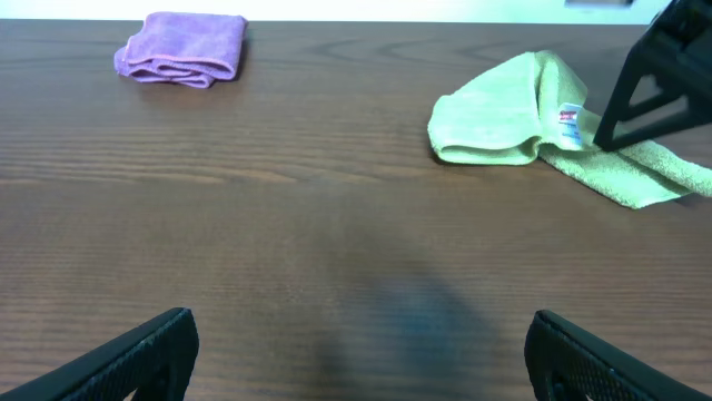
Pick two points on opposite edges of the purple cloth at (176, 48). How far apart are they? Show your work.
Real size ≈ 12.6 cm
Endpoints: (125, 46), (240, 52)
Size in the image = √((240 − 125)² + (52 − 46)²) = 115 px
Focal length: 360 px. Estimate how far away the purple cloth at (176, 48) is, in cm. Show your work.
Depth = focal length × real size / size in the image = 360 × 12.6 / 115 = 39.4 cm
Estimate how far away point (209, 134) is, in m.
0.35
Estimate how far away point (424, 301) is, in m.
0.24
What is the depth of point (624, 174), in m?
0.31
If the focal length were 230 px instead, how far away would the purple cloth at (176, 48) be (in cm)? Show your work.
Depth = focal length × real size / size in the image = 230 × 12.6 / 115 = 25.2 cm
